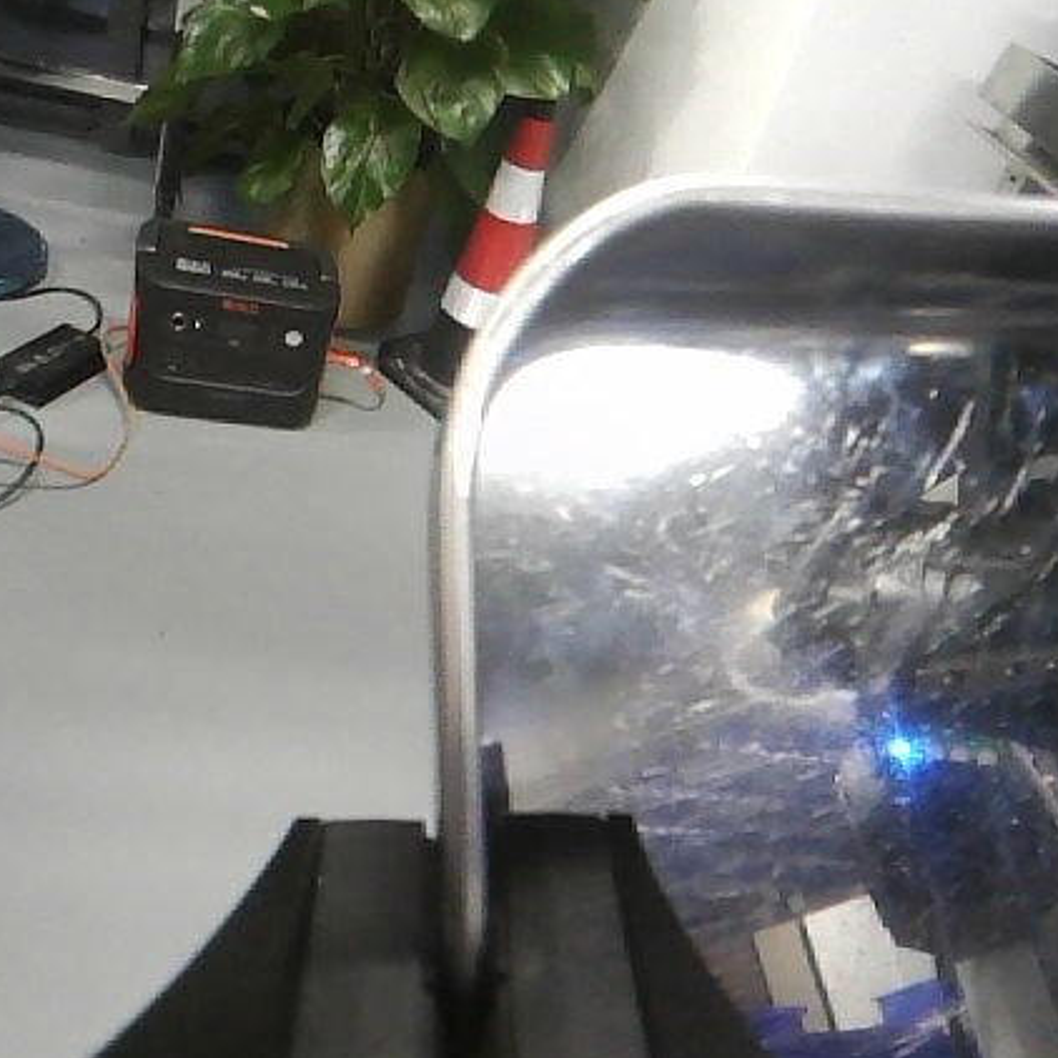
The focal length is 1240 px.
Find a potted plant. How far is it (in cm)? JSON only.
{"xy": [372, 66], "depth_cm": 187.4}
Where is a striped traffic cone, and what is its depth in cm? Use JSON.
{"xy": [507, 201], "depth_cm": 195.9}
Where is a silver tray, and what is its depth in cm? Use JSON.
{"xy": [796, 620], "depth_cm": 19.3}
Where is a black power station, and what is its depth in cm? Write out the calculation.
Position in the image: (231, 324)
Edge pixels: (134, 303), (328, 342)
Apparent size = sqrt((328 - 134)**2 + (342 - 303)**2) = 198 px
Real size ~ 28.5 cm
Distance = focal length * real size / apparent size = 1240 * 28.5 / 198 = 178.5 cm
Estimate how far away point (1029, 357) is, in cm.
19.6
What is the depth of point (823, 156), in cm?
161.7
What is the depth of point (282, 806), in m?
1.41
